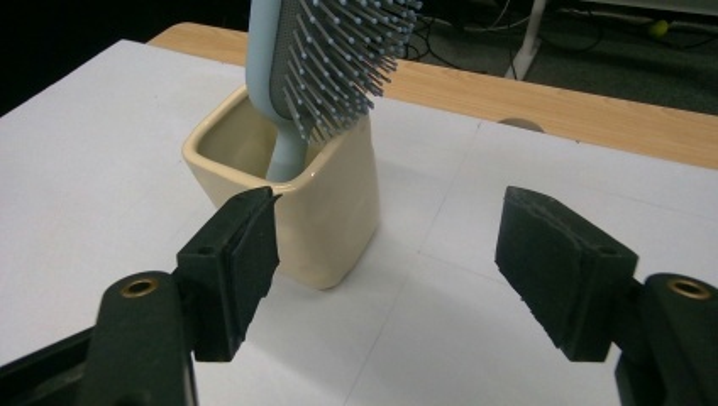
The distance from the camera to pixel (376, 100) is 14.5 inches.
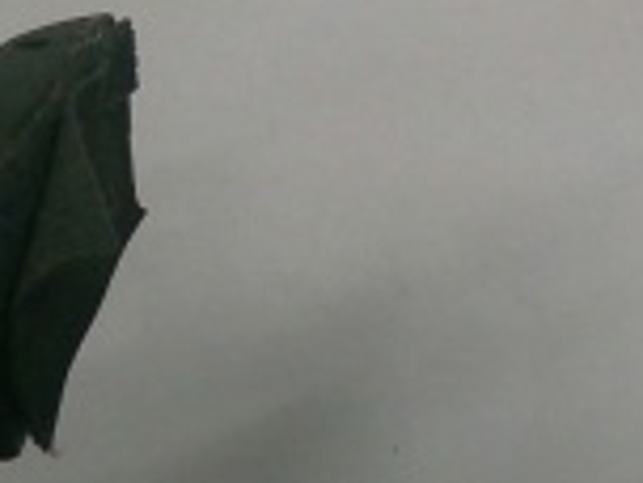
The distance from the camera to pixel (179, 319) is 5.5 inches.
